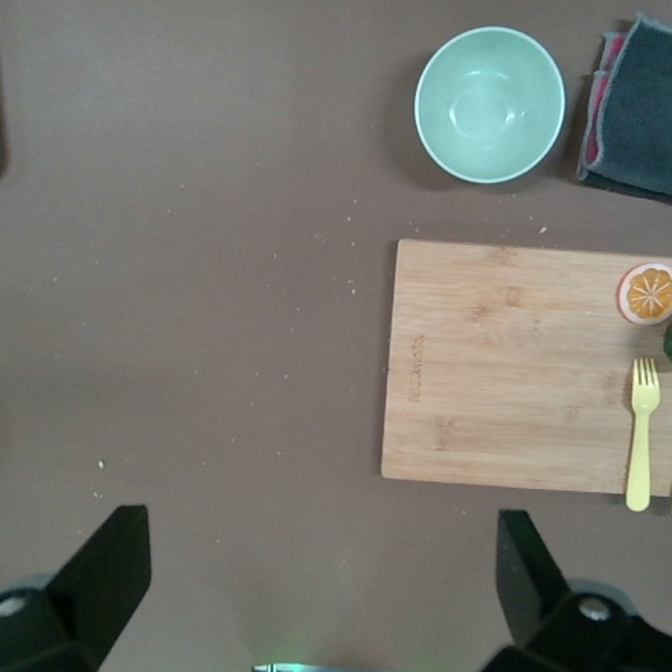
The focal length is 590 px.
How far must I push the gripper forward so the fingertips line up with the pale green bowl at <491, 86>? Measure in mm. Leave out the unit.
361

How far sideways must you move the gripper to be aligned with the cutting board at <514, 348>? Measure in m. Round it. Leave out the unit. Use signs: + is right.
+0.15

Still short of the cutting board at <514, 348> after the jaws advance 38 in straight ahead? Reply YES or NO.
NO

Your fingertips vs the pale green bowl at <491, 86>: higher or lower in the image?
lower

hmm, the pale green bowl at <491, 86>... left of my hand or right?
right

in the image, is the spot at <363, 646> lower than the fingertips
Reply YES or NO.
YES

